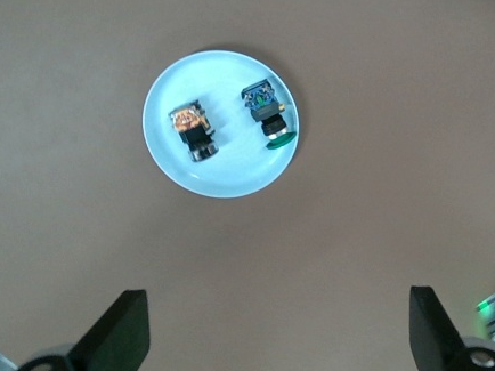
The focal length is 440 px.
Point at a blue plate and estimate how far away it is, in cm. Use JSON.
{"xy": [170, 159], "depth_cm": 55.3}
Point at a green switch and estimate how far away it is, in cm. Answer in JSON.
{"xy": [266, 110], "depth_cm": 51.3}
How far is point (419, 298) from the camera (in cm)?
13.8
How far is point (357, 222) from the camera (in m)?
0.604
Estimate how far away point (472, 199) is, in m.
0.604
